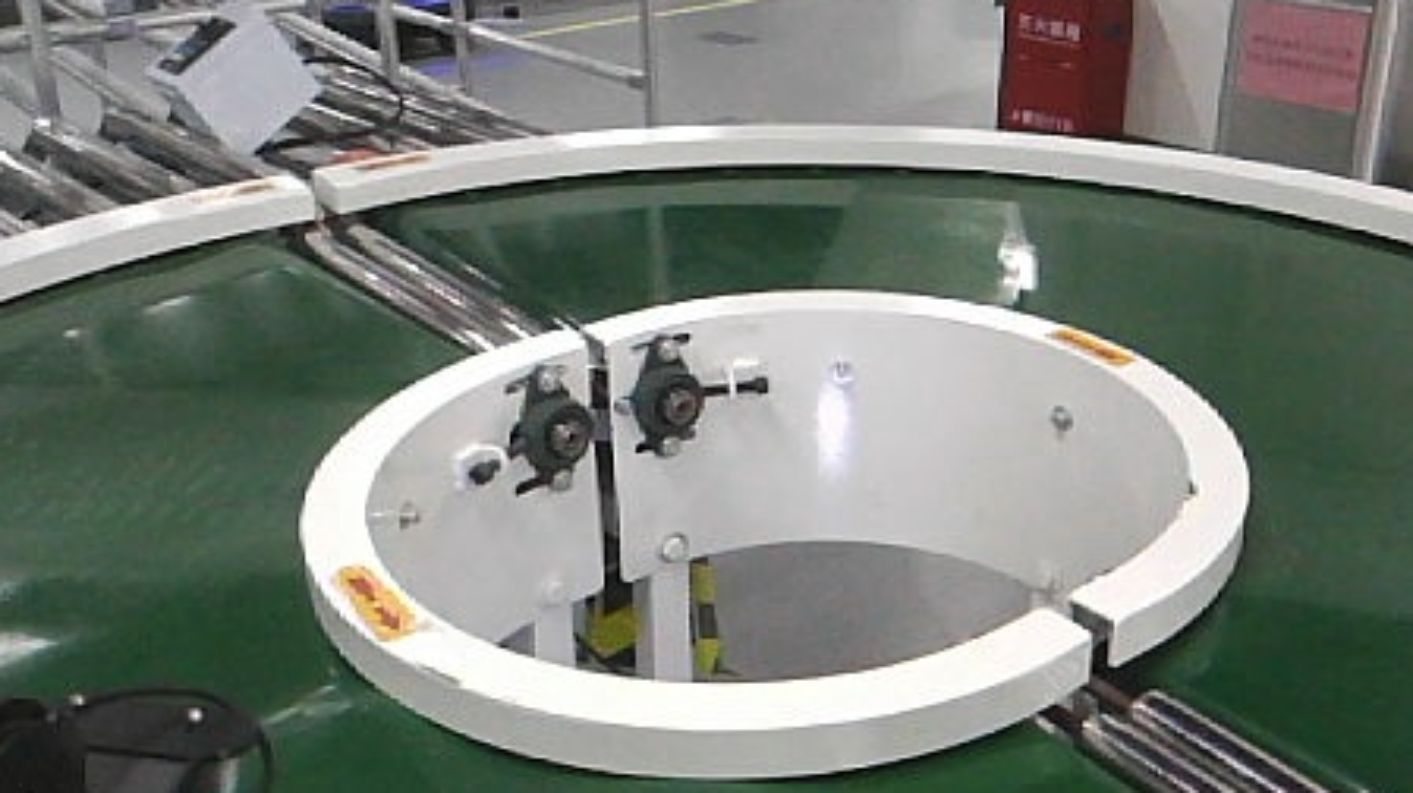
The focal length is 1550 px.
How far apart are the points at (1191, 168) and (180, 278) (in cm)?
105.9
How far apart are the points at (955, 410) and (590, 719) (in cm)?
59.9
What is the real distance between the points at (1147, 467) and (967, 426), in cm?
20.8
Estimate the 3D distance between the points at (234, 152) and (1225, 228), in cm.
128.9
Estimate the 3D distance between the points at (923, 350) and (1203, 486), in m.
0.348
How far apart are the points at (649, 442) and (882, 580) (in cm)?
122.3
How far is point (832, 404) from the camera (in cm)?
134.9
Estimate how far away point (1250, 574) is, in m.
0.996
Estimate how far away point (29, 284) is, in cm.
143.0
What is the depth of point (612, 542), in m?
1.330
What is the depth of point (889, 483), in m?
1.378
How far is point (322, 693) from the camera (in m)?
0.897
